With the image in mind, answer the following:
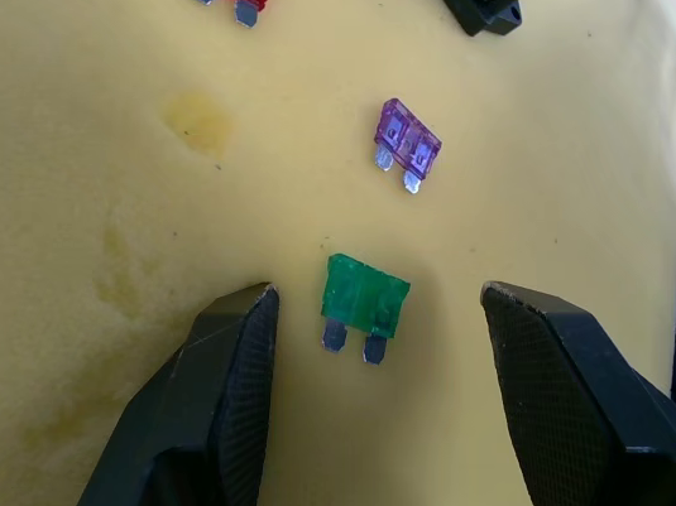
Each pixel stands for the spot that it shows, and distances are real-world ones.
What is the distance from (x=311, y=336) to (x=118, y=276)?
38 millimetres

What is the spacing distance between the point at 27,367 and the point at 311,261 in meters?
0.05

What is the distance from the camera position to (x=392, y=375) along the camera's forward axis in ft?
0.34

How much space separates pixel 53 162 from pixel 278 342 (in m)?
0.05

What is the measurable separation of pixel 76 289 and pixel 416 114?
3.54 inches

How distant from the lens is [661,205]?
0.772 ft

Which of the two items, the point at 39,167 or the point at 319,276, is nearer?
the point at 39,167

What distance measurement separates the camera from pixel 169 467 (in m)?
0.06

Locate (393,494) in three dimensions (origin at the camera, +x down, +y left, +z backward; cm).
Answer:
(4.7, -1.1, -9.6)

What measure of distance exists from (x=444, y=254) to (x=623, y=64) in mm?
214

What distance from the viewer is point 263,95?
0.348 feet

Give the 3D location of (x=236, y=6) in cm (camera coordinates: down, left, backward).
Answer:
(-5.3, 2.2, -10.6)

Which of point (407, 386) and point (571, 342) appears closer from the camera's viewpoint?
point (571, 342)

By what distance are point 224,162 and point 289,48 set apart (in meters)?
0.03

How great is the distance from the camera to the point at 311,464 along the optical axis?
0.289 feet

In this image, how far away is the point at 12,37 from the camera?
8.0cm

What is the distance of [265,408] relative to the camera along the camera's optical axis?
0.09 metres

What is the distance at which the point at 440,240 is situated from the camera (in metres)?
0.12

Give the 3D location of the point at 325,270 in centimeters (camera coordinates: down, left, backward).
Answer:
(0.4, 0.3, -10.4)

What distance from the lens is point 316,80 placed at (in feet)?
0.36

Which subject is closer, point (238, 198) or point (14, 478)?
point (14, 478)
